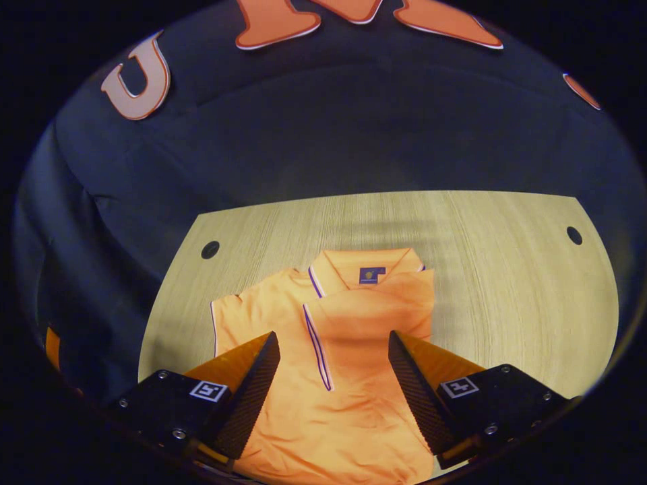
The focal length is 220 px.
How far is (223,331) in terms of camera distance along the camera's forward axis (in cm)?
30.7

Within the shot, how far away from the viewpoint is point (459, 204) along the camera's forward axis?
1.254ft

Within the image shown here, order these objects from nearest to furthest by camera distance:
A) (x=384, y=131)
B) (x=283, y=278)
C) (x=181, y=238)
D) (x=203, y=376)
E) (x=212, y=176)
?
1. (x=203, y=376)
2. (x=384, y=131)
3. (x=283, y=278)
4. (x=212, y=176)
5. (x=181, y=238)

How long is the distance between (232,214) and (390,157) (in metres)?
0.410

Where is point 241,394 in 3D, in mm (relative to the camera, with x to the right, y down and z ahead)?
(-37, 77, 68)

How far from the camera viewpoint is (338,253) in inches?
14.29

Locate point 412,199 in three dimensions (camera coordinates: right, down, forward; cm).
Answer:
(18.4, -10.4, 41.4)

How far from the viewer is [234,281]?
1.248 ft

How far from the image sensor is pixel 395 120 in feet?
0.867

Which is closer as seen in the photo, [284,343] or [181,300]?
[284,343]

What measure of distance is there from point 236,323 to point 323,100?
1.372 ft

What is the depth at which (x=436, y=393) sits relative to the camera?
61 mm

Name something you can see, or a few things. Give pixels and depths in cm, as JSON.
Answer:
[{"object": "table", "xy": [501, 269], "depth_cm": 27.0}]

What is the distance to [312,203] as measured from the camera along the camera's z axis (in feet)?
1.564

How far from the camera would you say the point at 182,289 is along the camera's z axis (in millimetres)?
396

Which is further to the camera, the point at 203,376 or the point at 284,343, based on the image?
the point at 284,343

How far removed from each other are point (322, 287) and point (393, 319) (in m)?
0.120

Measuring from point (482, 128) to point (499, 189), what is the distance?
18.0cm
